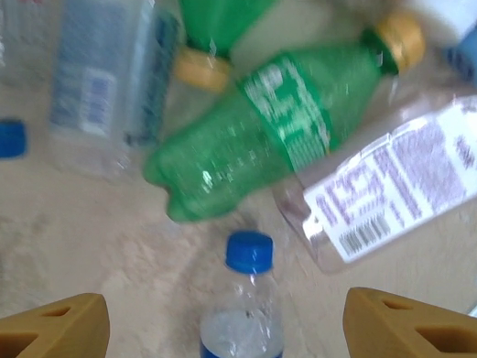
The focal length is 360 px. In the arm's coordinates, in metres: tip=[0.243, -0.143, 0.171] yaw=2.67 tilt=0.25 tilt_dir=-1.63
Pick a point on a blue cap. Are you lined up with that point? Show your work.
Blue cap: pixel (248, 256)
Where the gripper would land: (242, 193)
Gap right in the image ≈ 0.003 m
Gap up in the image ≈ -0.044 m
Image right, in the arm's axes = (cos(yaw), sin(yaw)) = (cos(2.67), sin(2.67)) = (-0.891, 0.454)
Image up, in the arm's axes = (-sin(yaw), cos(yaw)) = (-0.454, -0.891)
Move = gap right × image right + gap up × image up = 0.003 × (-0.891, 0.454) + (-0.044) × (-0.454, -0.891) = (0.017, 0.041) m
Goal = tip + move = (0.243, -0.143) + (0.017, 0.041) = (0.260, -0.102) m
Distance to move = √(0.017² + 0.041²) = 0.044 m
Lined up (within 0.02 m)? 0.044 ≥ 0.02, so no
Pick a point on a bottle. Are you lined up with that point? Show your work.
Bottle: pixel (243, 341)
Where the gripper would land: (242, 193)
Gap right in the image ≈ 0.002 m
Gap up in the image ≈ -0.093 m
Image right, in the arm's axes = (cos(yaw), sin(yaw)) = (cos(2.67), sin(2.67)) = (-0.891, 0.454)
Image up, in the arm's axes = (-sin(yaw), cos(yaw)) = (-0.454, -0.891)
Move = gap right × image right + gap up × image up = 0.002 × (-0.891, 0.454) + (-0.093) × (-0.454, -0.891) = (0.040, 0.084) m
Goal = tip + move = (0.243, -0.143) + (0.040, 0.084) = (0.283, -0.059) m
Distance to move = √(0.040² + 0.084²) = 0.093 m
Lined up (within 0.02 m)? 0.093 ≥ 0.02, so no
